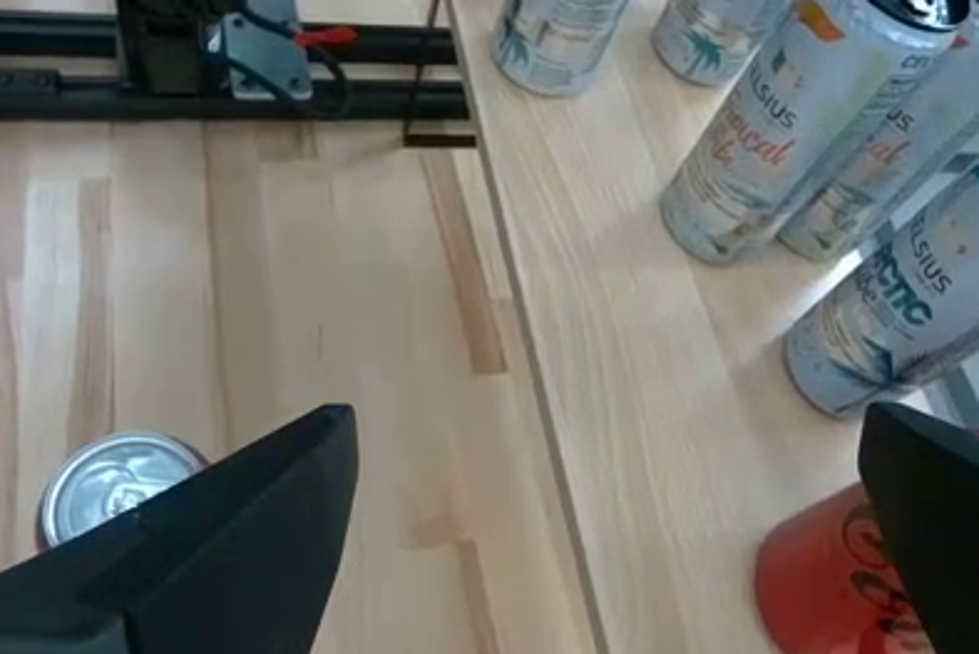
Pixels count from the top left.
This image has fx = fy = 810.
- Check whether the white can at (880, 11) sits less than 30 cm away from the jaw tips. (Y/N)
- Y
